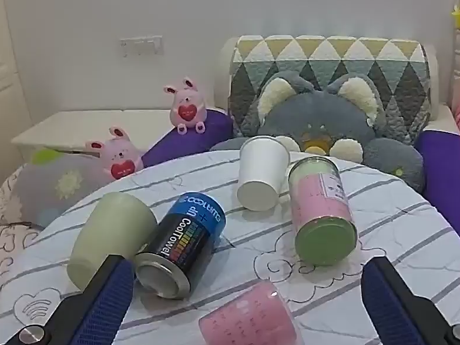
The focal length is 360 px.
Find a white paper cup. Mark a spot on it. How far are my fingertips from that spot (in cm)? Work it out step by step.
Where the fingertips would meet: pixel (249, 267), depth ≈ 12.9 cm
White paper cup: pixel (261, 174), depth ≈ 45.2 cm
Ahead = object depth − fingertip depth = 45.2 − 12.9 = 32.3 cm
Right of the fingertips ≈ 1.7 cm
Down from the fingertips ≈ -2.9 cm
Distance = √(ahead² + right² + down²) = √(32.3² + 1.7² + (-2.9)²) = 32.5 cm
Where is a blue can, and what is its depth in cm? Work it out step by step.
Pixel: (185, 244)
Edge pixels: (156, 228), (205, 261)
Size in the image = √((205 − 156)² + (261 − 228)²) = 59 px
True size ≈ 5.9 cm
Distance from the camera = focal length × true size ÷ size in the image = 360 × 5.9 ÷ 59 = 36.0 cm
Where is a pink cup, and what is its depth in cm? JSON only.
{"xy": [249, 335], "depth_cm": 24.7}
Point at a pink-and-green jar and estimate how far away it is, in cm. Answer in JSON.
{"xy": [320, 212], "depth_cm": 35.0}
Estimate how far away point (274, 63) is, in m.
1.151
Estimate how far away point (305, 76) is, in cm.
110.4
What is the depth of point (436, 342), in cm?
7.1
